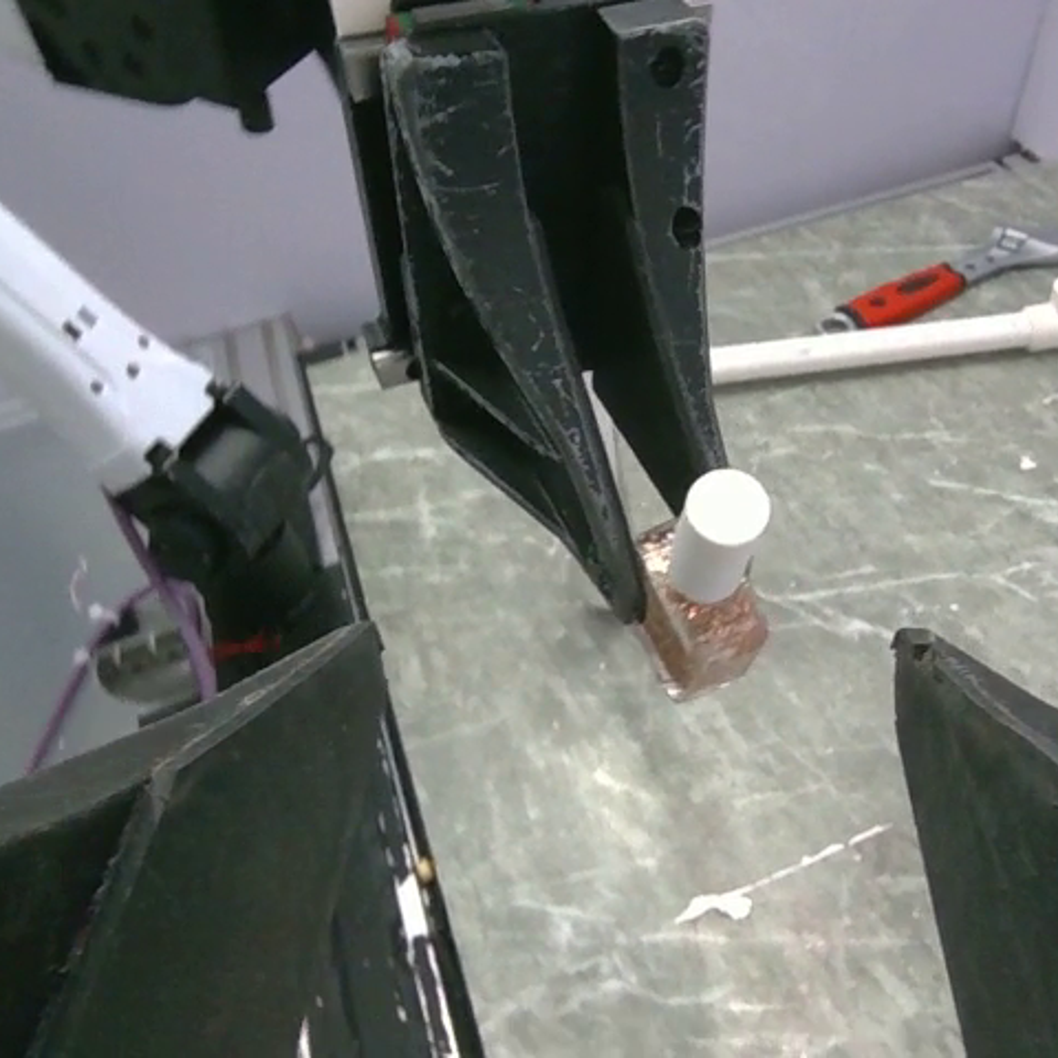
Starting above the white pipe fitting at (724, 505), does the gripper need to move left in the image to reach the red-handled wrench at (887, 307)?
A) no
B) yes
A
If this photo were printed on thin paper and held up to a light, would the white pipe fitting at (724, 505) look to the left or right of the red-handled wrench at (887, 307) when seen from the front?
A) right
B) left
B
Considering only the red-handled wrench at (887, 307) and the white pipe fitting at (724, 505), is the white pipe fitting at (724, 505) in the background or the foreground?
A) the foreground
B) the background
A
